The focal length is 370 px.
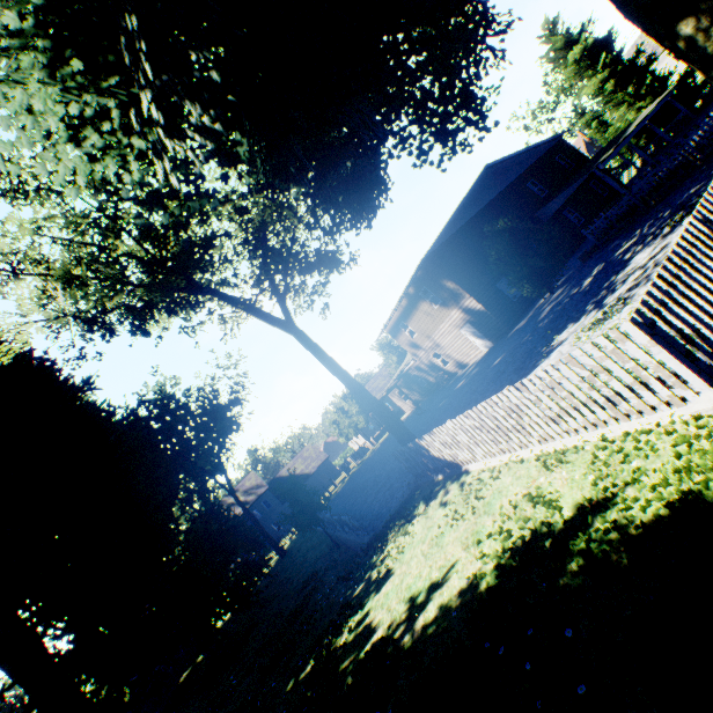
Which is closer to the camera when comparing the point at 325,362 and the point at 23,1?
the point at 23,1

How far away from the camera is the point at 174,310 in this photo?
77.5ft

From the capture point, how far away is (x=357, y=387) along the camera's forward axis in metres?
19.3

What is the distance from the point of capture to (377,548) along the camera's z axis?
1068 centimetres

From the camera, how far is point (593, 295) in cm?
1240

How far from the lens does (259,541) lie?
110 ft

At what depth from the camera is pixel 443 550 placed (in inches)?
276

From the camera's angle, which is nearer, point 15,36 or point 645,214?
point 15,36

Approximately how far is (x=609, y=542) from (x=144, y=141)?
12.5 m

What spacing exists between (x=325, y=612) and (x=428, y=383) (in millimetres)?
24841

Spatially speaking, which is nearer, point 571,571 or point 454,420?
point 571,571

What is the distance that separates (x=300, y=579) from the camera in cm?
2184

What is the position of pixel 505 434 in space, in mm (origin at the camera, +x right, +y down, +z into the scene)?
(2956, 1551, 7361)

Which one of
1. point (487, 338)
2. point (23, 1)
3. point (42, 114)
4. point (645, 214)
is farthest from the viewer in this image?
point (487, 338)

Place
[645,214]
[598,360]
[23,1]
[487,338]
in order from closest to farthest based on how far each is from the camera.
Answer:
[598,360] < [23,1] < [645,214] < [487,338]

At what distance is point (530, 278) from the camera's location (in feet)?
62.9

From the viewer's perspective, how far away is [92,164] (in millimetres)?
10105

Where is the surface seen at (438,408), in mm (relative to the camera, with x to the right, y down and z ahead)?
(5101, 3215, 23214)

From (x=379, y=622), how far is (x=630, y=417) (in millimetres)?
5636

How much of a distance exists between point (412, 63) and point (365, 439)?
5690cm

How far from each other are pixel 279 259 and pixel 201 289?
5527 mm

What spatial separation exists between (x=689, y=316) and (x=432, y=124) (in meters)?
12.3

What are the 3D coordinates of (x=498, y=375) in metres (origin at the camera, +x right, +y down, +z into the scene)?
(5.88, 0.78, 15.34)
